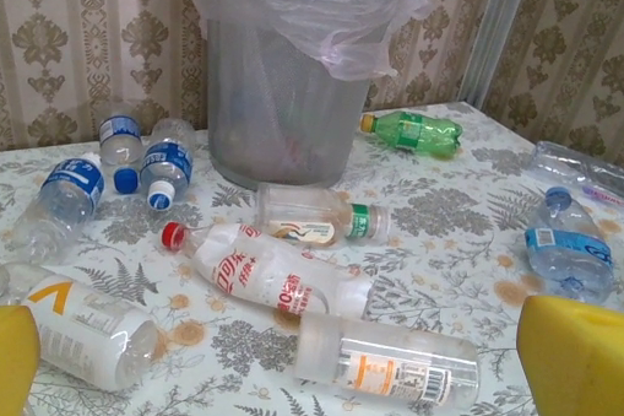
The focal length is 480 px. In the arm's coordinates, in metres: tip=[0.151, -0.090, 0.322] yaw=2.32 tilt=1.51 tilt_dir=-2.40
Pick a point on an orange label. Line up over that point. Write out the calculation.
Orange label: at (58, 288)
Spot straight below the gripper: below the picture
Error right in the picture: about -0.154 m
Error up in the picture: about 0.227 m
Picture right, in the arm's axes = (cos(yaw), sin(yaw)) = (cos(2.32), sin(2.32)) = (-0.681, 0.732)
Picture up, in the arm's axes = (-sin(yaw), cos(yaw)) = (-0.732, -0.681)
Move = error right * picture right + error up * picture up = -0.154 * (-0.681, 0.732) + 0.227 * (-0.732, -0.681) = (-0.061, -0.267) m
Target = tip + move = (0.151, -0.090) + (-0.061, -0.267) = (0.090, -0.357) m
Distance to move = sqrt((-0.061)^2 + (-0.267)^2) = 0.274 m
Lined up before the move (within 0.02 m)? 0.274 >= 0.02, so no
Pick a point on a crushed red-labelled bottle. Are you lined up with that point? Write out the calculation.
Crushed red-labelled bottle: at (254, 265)
Spot straight below the gripper: below the picture
Error right in the picture: about 0.013 m
Error up in the picture: about 0.299 m
Picture right, in the arm's axes = (cos(yaw), sin(yaw)) = (cos(2.32), sin(2.32)) = (-0.681, 0.732)
Picture up, in the arm's axes = (-sin(yaw), cos(yaw)) = (-0.732, -0.681)
Move = error right * picture right + error up * picture up = 0.013 * (-0.681, 0.732) + 0.299 * (-0.732, -0.681) = (-0.228, -0.194) m
Target = tip + move = (0.151, -0.090) + (-0.228, -0.194) = (-0.077, -0.284) m
Distance to move = sqrt((-0.228)^2 + (-0.194)^2) = 0.299 m
Lined up (within 0.02 m)? 0.299 >= 0.02, so no
